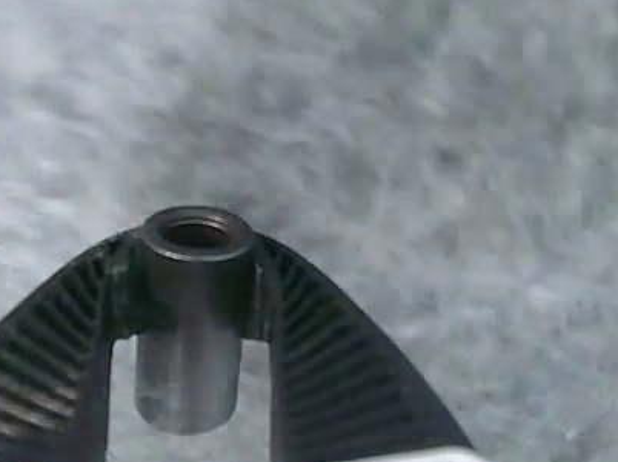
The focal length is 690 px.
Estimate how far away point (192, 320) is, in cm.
11.1
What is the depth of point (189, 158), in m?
0.13
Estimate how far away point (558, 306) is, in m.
0.14
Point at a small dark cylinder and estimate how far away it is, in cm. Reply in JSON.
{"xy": [194, 270], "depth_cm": 10.8}
